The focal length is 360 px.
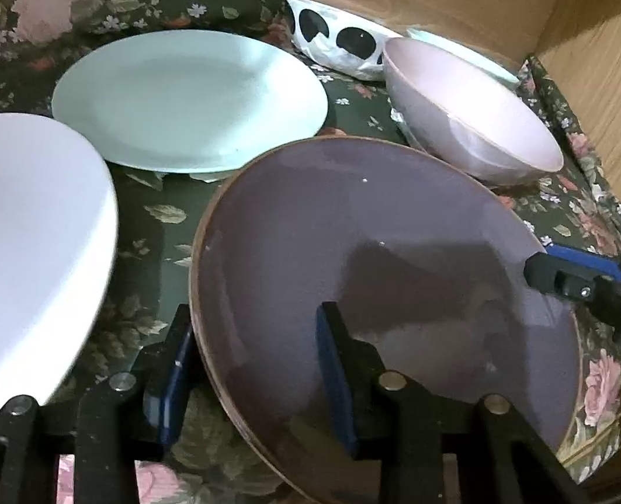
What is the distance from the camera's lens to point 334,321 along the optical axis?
4.31 inches

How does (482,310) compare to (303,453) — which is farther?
(482,310)

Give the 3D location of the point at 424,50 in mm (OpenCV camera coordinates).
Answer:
(103, -167, 260)

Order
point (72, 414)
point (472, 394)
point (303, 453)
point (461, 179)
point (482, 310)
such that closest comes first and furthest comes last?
point (72, 414), point (303, 453), point (472, 394), point (482, 310), point (461, 179)

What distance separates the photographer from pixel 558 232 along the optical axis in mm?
231

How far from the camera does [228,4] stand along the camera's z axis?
0.810 feet

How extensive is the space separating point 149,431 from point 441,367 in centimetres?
11.8

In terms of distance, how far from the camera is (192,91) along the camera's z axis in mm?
226

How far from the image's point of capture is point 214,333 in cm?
10.6

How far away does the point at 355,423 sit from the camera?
0.07 m

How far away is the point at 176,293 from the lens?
13.3cm

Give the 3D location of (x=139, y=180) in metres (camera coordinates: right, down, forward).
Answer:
(-0.085, -0.035, 0.162)

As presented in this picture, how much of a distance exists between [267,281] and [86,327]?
69 millimetres

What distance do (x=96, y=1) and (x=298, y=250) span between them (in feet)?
0.80

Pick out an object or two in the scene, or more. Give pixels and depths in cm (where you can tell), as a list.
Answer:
- pink bowl (471, 121)
- mint plate (190, 103): 21.8 cm
- purple plate (377, 267): 16.7 cm
- spotted packet (342, 42): 25.8 cm

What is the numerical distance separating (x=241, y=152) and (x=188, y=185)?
0.04 metres

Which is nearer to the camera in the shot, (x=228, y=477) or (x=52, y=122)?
(x=228, y=477)

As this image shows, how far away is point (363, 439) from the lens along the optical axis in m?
0.07
